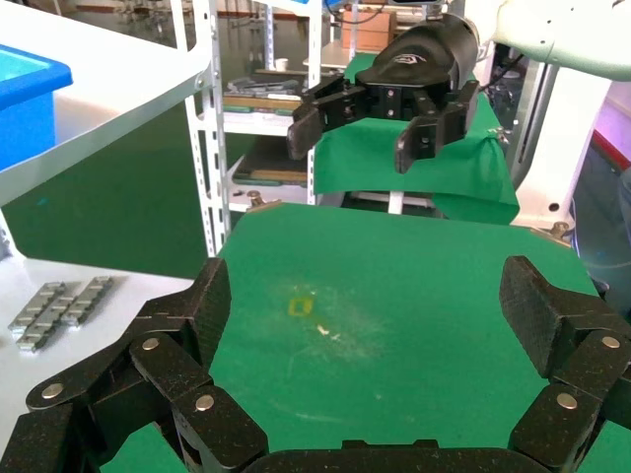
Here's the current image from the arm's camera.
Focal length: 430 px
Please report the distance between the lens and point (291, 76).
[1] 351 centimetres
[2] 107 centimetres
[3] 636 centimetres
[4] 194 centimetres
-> 4
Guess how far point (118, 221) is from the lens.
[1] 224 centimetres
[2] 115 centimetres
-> 1
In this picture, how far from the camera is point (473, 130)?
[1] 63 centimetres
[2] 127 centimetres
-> 2
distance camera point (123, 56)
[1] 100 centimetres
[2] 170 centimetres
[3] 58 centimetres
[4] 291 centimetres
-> 3
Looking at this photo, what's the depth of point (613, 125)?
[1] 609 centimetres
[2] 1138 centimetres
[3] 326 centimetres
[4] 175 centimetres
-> 3
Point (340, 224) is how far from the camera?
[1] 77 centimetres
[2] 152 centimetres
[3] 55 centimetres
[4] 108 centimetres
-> 1
